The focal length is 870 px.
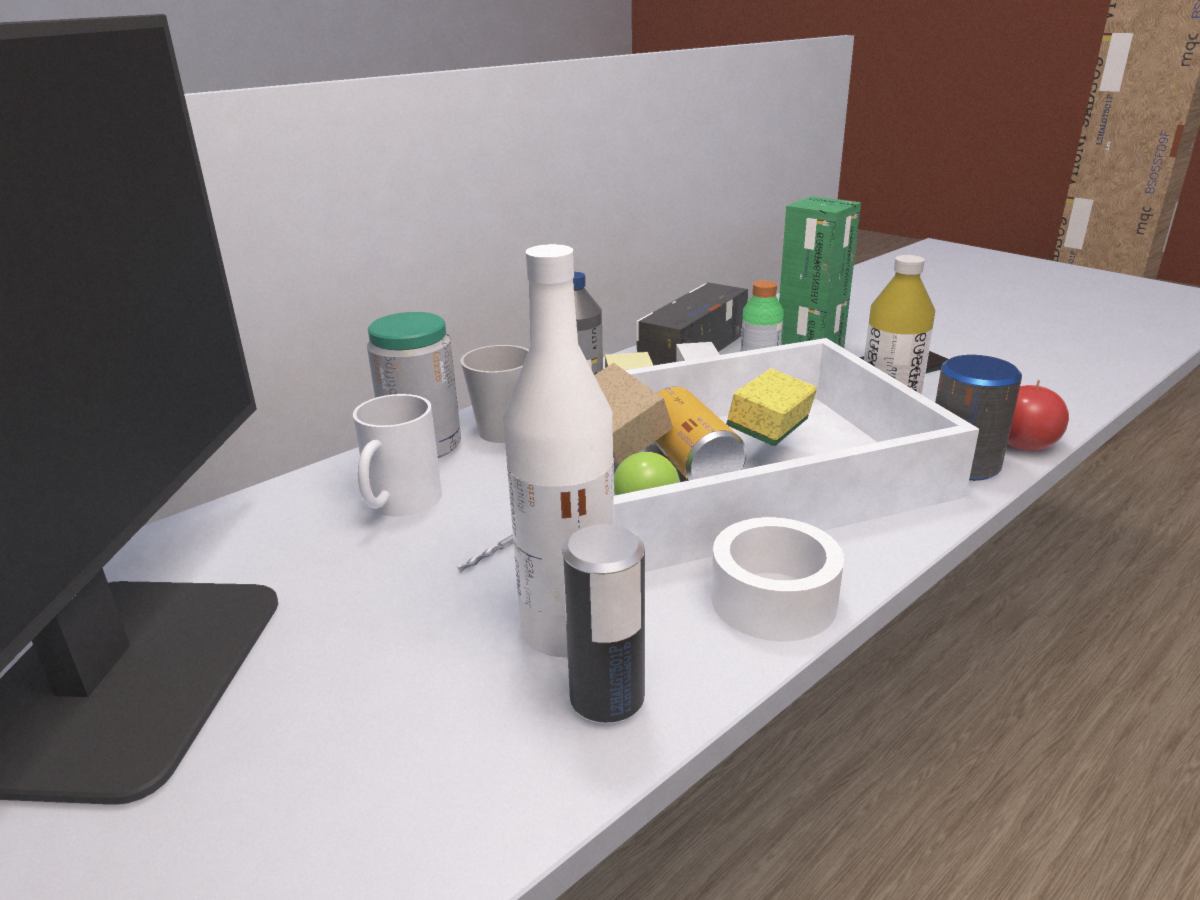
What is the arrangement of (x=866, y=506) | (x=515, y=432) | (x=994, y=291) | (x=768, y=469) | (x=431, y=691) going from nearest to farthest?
(x=515, y=432), (x=431, y=691), (x=768, y=469), (x=866, y=506), (x=994, y=291)

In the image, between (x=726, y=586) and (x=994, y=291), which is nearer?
(x=726, y=586)

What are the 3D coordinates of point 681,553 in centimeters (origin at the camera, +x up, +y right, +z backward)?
(-9.0, 7.1, -75.7)

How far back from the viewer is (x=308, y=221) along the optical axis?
3.533 ft

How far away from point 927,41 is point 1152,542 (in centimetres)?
272.0

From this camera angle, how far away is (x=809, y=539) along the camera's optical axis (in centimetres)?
71.3

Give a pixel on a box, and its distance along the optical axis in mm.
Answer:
(818,269), 1090 mm

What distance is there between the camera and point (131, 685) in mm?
628

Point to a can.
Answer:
[699,438]

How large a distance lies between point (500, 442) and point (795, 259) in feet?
1.476

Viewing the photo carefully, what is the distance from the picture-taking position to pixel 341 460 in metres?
0.946

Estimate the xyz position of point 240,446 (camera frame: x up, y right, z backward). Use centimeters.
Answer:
(0.4, -46.1, -111.5)

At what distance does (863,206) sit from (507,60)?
186.8 cm

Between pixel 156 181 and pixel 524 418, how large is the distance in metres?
0.365

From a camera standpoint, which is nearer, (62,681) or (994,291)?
(62,681)

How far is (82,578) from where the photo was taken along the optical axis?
0.596m

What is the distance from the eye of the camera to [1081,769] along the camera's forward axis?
132.4cm

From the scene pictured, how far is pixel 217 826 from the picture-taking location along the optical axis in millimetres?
531

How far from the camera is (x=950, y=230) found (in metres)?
3.949
